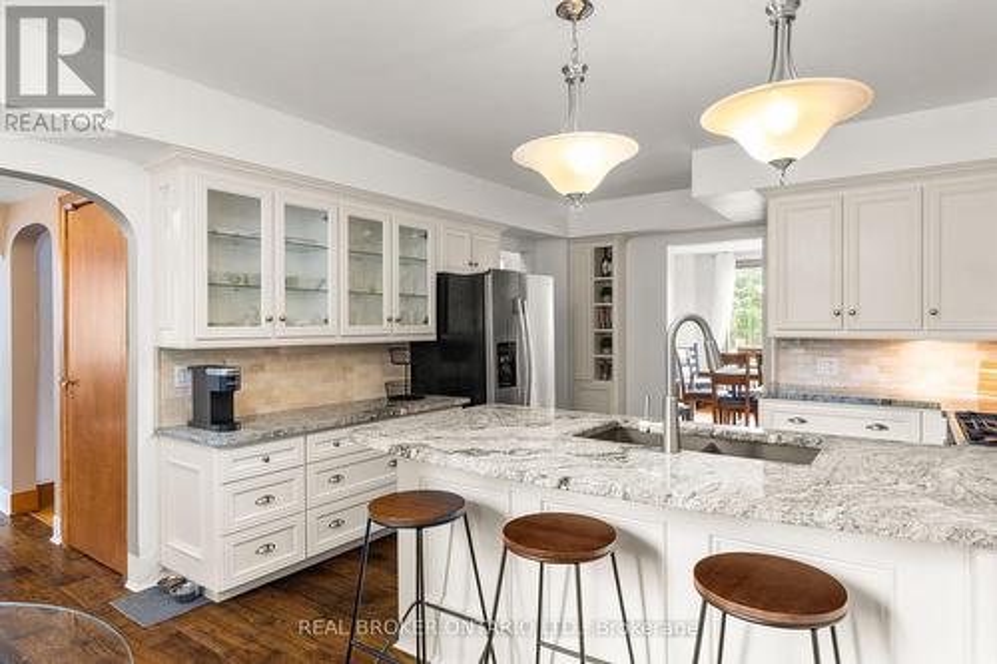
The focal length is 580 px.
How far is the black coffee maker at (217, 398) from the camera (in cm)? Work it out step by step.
Edges: (215, 364), (215, 431)
Physical span ~ 33.6 cm
Span in pixels = 431 - 364 = 67 px
Depth = focal length * physical span / span in pixels = 580 * 33.6 / 67 = 290.9 cm
